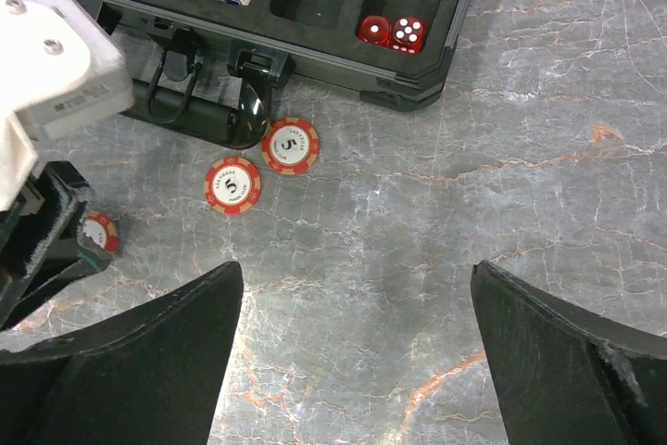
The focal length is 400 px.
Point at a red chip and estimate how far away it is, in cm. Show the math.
Position in the image: (289, 143)
Edge pixels: (261, 146), (319, 146)
Size in the image = 319 − 261 = 58 px
Actual size ≈ 4.0 cm
Depth = focal length × actual size / size in the image = 400 × 4.0 / 58 = 27.6 cm
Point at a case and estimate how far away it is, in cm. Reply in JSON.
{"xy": [282, 39], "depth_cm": 22.5}
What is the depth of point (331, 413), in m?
0.256
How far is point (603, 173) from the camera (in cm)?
25.8
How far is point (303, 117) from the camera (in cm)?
27.6
